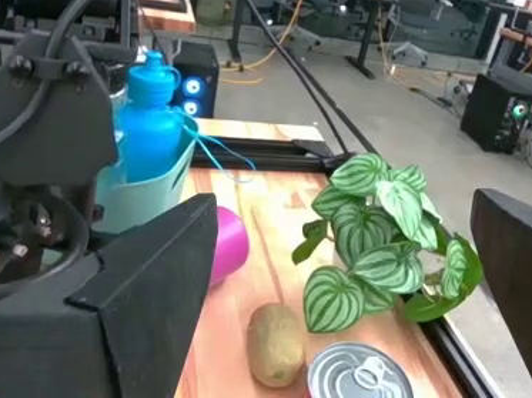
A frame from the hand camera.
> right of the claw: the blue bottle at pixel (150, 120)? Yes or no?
no
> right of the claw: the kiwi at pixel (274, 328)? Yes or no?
no
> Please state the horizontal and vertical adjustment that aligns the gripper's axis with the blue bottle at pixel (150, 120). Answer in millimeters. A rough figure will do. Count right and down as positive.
[-110, 32]
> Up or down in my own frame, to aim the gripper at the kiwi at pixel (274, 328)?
down
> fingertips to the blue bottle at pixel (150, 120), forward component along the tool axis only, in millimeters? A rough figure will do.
176
